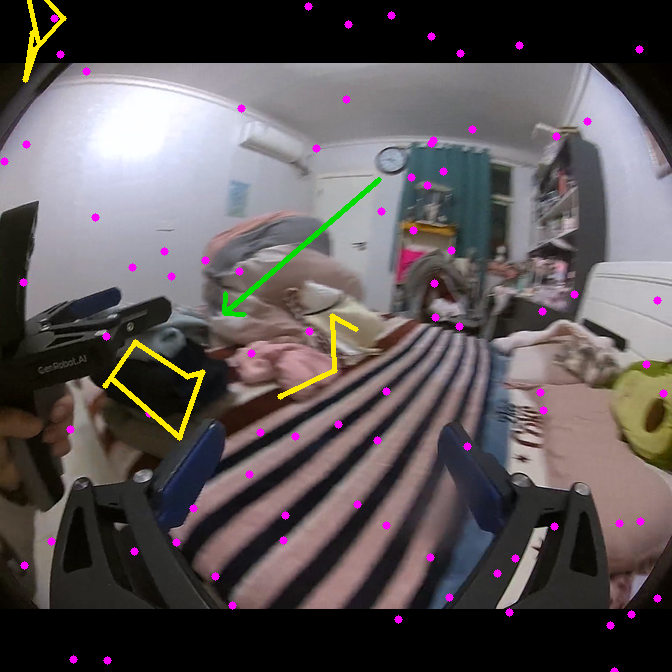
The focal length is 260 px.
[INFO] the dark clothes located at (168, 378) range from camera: 0.32 meters.
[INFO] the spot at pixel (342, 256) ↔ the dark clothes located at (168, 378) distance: 3.32 meters.
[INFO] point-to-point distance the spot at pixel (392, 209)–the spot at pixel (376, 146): 1.02 meters.
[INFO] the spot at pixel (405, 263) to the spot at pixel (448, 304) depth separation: 0.78 meters.
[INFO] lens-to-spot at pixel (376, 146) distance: 2.68 meters.
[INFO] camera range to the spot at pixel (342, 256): 3.36 meters.
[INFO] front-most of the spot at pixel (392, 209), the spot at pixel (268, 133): The spot at pixel (268, 133).
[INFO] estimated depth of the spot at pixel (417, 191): 2.50 meters.
